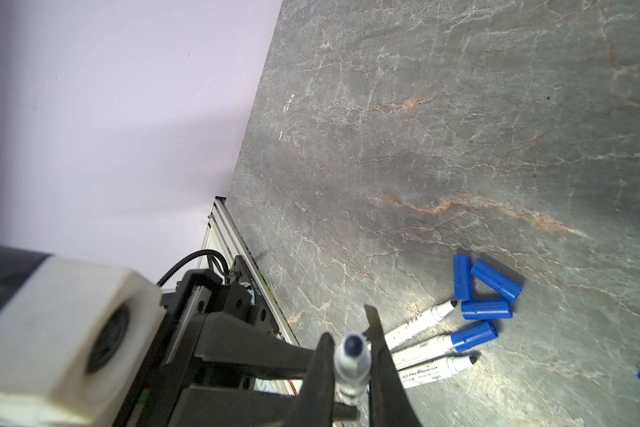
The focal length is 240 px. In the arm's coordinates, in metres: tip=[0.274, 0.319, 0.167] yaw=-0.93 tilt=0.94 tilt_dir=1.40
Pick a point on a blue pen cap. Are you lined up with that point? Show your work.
Blue pen cap: at (462, 261)
Going straight down, the gripper lands at: (468, 294)
Error right in the image ~ -0.003 m
Error up in the image ~ 0.025 m
Image right, in the arm's axes = (cos(yaw), sin(yaw)) = (cos(-0.93), sin(-0.93)) = (0.598, -0.802)
Image up, in the arm's axes = (-sin(yaw), cos(yaw)) = (0.802, 0.598)
Move = error right * image right + error up * image up = -0.003 * (0.598, -0.802) + 0.025 * (0.802, 0.598) = (0.018, 0.017) m
New position = tip + move = (0.274, 0.319) + (0.018, 0.017) = (0.292, 0.336) m
Length of the move = sqrt(0.018**2 + 0.017**2) = 0.025 m
Lined up (within 0.02 m)? 0.025 >= 0.02, so no
